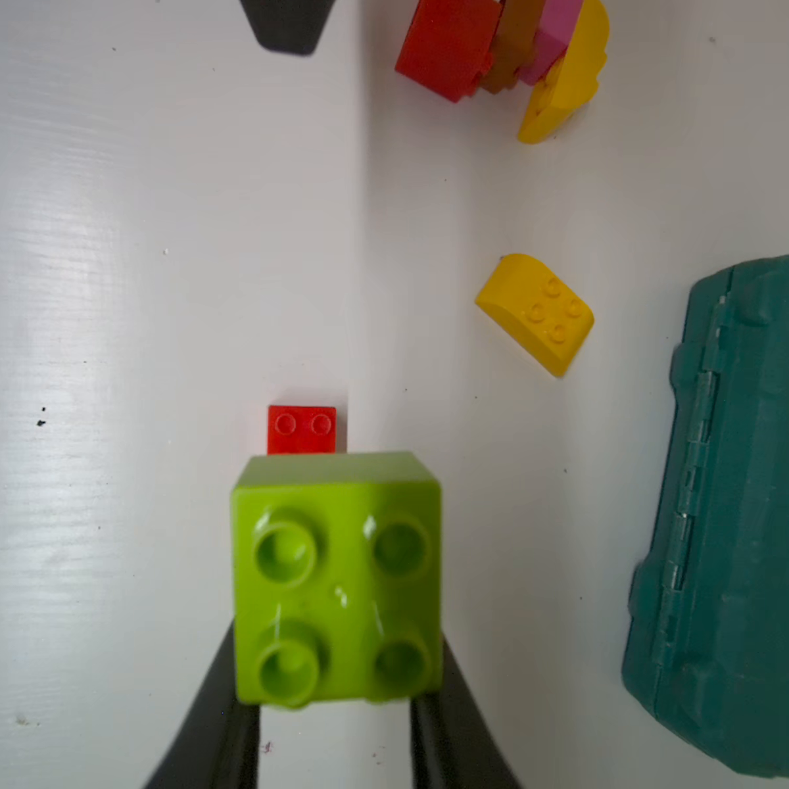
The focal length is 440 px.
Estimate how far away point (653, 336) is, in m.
0.27
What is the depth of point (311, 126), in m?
0.23
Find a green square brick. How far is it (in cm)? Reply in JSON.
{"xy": [334, 519], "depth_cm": 6.7}
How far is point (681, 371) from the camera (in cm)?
25.5
